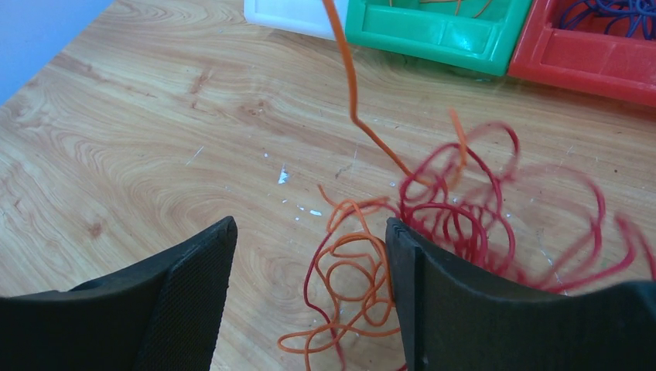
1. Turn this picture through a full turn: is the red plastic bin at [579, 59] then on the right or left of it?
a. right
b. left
a. right
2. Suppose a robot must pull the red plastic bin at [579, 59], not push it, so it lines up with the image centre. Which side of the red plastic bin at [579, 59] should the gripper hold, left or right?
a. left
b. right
a. left
